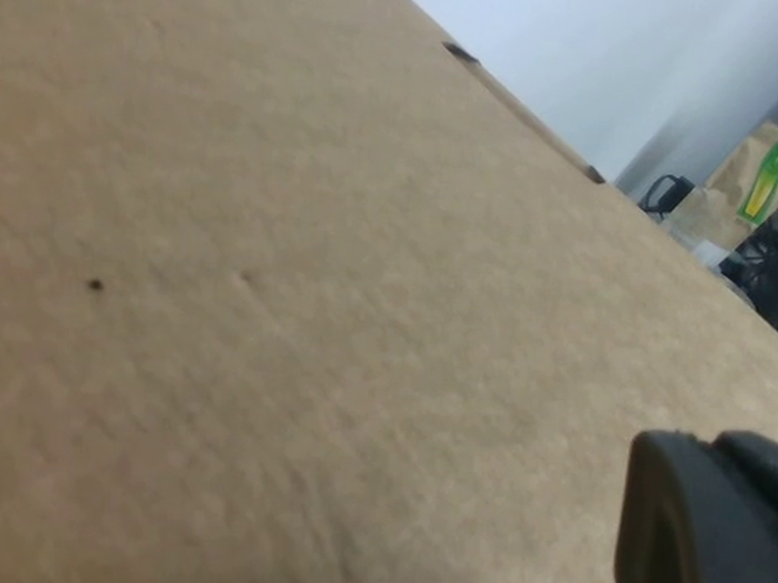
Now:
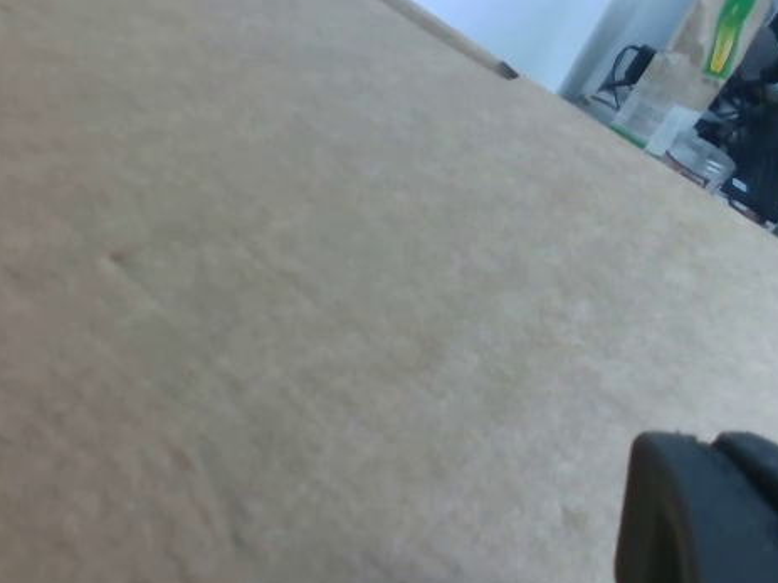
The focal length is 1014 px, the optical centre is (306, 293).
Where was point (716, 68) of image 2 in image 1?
[751, 211]
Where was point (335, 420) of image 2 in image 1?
[436, 474]
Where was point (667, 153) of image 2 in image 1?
hidden
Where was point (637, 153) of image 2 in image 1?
[712, 277]
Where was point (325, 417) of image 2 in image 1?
[427, 469]
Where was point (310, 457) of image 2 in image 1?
[413, 505]
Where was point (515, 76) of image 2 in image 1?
[602, 181]
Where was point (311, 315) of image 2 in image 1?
[417, 368]
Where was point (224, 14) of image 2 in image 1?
[348, 69]
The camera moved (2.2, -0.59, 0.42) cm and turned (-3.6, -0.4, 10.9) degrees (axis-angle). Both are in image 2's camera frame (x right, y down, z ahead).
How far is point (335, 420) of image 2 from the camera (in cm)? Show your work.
Same point in image 1: (436, 474)
Lens distortion: small
With the camera's turn undone = (436, 474) rotated by (3.6, 0.4, -10.9) degrees = (468, 381)
Parallax in x = 468 − 335 = 133 px
Pixels from centre = 468 − 306 = 162 px
Depth = (focal length × move right − pixels from centre × move ahead) / parallax = (1014 × 2.2 − 162 × 0.42) / 133 = (2230.8 − 68.04) / 133 = 2162.76 / 133 = 16.3 cm
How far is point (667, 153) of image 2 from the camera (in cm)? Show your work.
Same point in image 1: hidden, so can't triangulate
Estimated depth ≈ 134.9 cm
